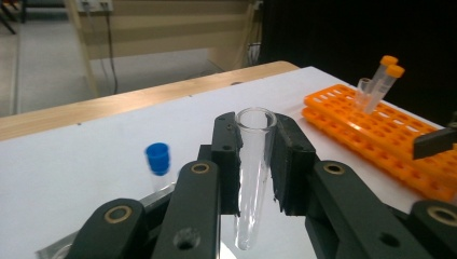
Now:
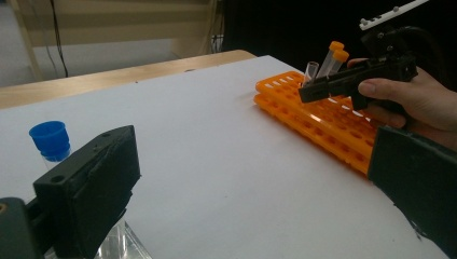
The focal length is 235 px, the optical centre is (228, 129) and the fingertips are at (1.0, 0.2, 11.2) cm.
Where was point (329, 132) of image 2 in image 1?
[381, 147]
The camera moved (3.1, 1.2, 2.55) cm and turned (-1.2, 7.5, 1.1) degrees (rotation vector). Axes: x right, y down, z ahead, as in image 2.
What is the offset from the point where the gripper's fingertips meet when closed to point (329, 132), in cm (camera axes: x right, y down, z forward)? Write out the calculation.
Match in image 1: (381, 147)
Lens distortion: small, but the shift is too small to rely on once the turn is undone
Depth ≈ 33.6 cm
Right of the camera = (x − centre x) × depth ÷ focal length = (329 − 228) × 33.6 ÷ 235 = 14.4 cm
Down from the camera = (y − centre y) × depth ÷ focal length = (132 − 129) × 33.6 ÷ 235 = 0.4 cm
Offset = (right, down, depth) − fingertips = (14.4, 0.4, 33.6) − (1.0, 0.2, 11.2) = (13.4, 0.2, 22.4) cm
Between the fingers? no
